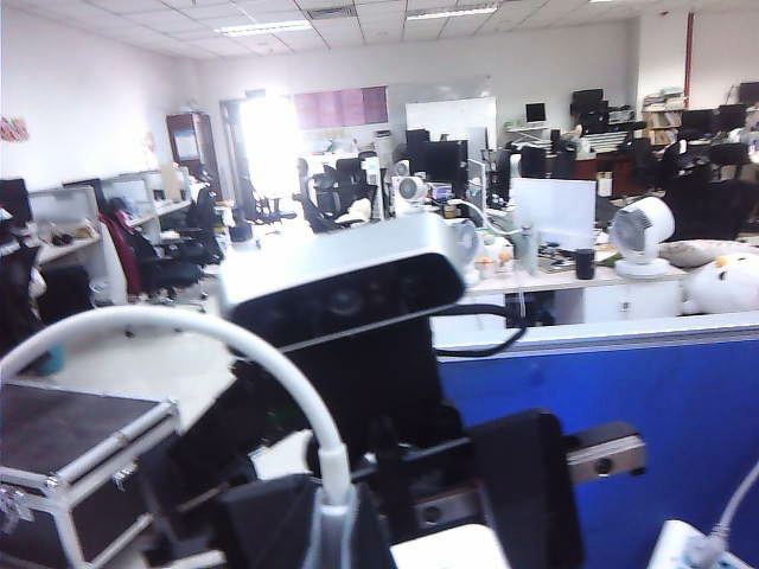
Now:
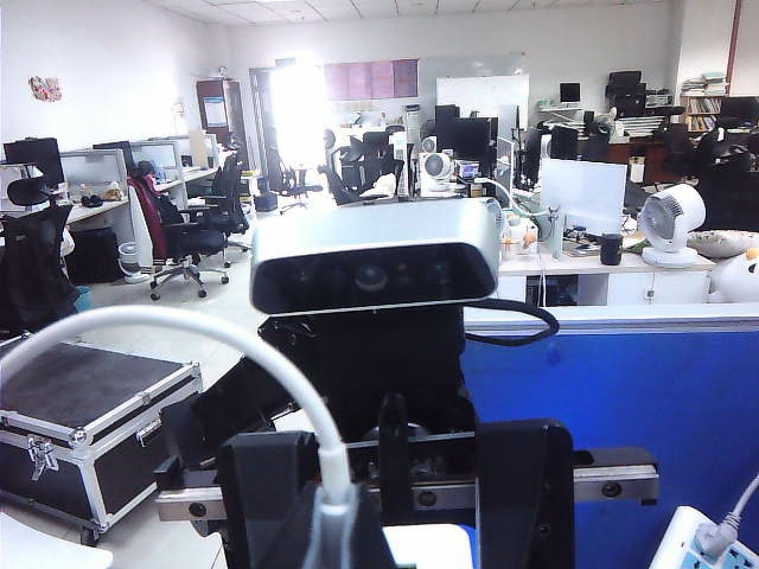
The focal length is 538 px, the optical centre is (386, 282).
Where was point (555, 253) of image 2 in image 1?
[531, 270]
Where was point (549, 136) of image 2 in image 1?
[518, 156]
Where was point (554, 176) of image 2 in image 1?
[525, 194]
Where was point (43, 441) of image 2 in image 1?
[15, 491]
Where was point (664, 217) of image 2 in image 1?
[634, 230]
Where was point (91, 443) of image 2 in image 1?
[67, 490]
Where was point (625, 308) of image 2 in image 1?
[602, 326]
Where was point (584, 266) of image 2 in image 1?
[559, 281]
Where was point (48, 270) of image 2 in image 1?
[18, 313]
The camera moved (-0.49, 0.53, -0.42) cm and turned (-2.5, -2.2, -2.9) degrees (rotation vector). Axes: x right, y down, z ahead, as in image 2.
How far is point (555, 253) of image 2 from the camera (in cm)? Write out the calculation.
In image 1: (531, 270)
Lens distortion: small
Without the rotation = (531, 270) rotated by (2.5, 2.2, 2.9) degrees = (555, 254)
Disparity in y = 254 - 253 = 1 px, too small to triangulate
Estimated depth ≈ 233.7 cm
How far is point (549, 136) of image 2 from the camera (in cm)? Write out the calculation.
In image 1: (518, 156)
Lens distortion: small
Without the rotation = (518, 156) rotated by (2.5, 2.2, 2.9) degrees = (549, 137)
Disparity in y = 137 - 136 = 1 px, too small to triangulate
Estimated depth ≈ 314.7 cm
